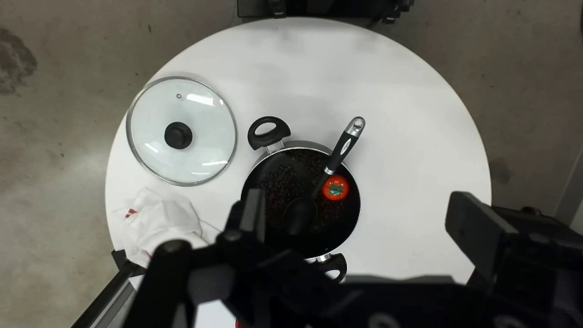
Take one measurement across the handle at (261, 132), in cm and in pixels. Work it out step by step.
Real size ≈ 7.9 cm
Edges: (247, 138), (285, 123)
Size in pixels = √((285 − 247)² + (138 − 123)²) = 41 px
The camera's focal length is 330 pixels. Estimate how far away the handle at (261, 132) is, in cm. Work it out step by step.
Depth = focal length × real size / size in pixels = 330 × 7.9 / 41 = 63.6 cm
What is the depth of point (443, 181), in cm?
76.1
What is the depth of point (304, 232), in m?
0.732
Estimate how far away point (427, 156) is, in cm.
74.7
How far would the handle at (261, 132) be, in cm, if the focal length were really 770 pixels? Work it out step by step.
Depth = focal length × real size / size in pixels = 770 × 7.9 / 41 = 148.4 cm
